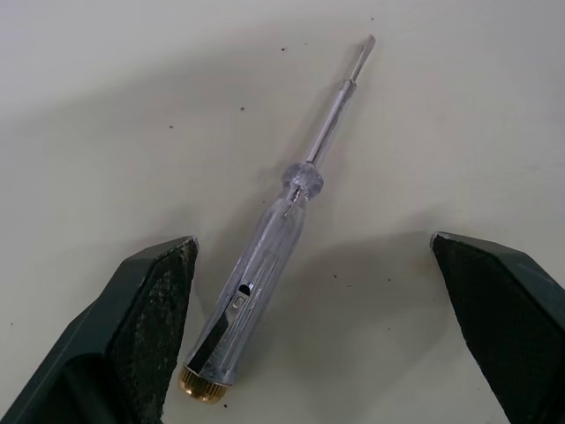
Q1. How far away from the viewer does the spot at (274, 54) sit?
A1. 13.0 cm

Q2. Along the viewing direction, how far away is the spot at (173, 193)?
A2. 11.6 cm

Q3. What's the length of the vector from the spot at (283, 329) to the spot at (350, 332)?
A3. 2.0 cm

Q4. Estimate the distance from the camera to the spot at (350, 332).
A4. 10.2 cm

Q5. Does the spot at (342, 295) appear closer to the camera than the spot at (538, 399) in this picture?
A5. nope

